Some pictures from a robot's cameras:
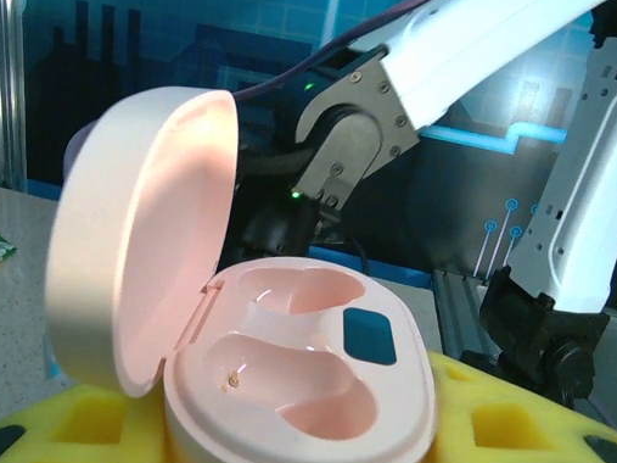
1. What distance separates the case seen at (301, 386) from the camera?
About 0.070 m
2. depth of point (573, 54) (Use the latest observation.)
About 0.607 m
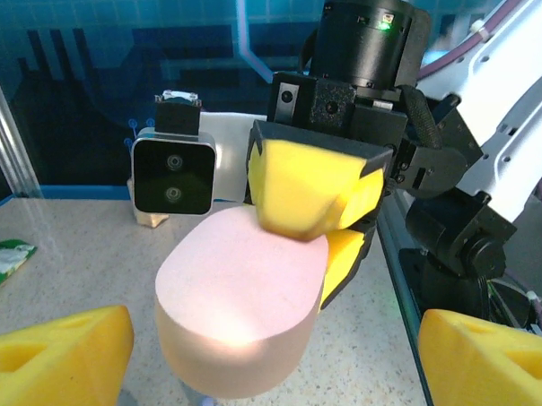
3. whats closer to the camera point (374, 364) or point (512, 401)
Point (512, 401)
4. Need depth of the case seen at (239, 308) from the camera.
About 0.076 m
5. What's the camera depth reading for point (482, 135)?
About 0.265 m
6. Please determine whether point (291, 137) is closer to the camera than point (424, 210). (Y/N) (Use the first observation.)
Y
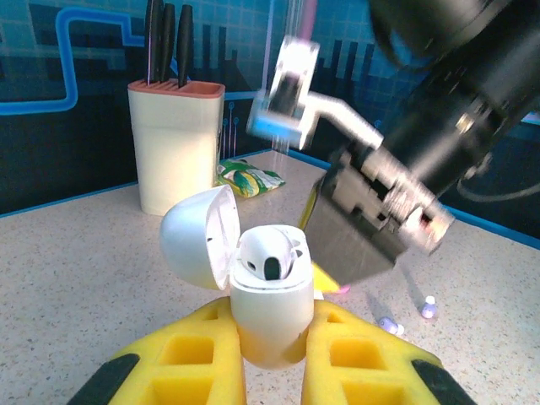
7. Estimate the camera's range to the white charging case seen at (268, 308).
About 0.076 m
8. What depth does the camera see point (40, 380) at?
About 0.278 m
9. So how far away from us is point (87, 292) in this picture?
About 0.374 m
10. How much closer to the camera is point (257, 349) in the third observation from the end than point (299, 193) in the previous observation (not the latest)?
0.033 m
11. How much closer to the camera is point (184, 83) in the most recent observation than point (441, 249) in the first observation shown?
0.219 m
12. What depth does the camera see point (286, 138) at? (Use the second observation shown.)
About 0.123 m
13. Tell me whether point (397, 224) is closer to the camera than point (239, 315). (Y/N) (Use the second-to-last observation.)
N
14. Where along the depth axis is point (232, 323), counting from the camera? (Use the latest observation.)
About 0.081 m
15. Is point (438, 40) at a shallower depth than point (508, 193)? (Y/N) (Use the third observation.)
Y
